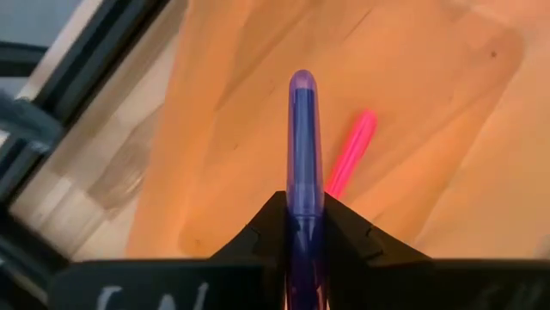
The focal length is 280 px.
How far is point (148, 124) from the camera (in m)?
0.19
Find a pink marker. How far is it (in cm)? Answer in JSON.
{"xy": [359, 139], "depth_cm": 17.9}
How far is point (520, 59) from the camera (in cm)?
16.8
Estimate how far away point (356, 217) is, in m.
0.08
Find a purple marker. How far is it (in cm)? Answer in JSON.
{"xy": [306, 293], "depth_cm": 7.7}
